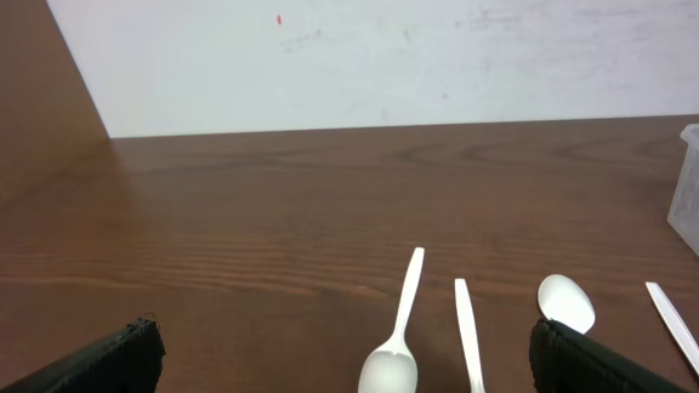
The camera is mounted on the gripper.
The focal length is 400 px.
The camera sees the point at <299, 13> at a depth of 0.547m.
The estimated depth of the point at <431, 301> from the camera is 0.317m.
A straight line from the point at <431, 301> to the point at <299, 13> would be 0.430m long.
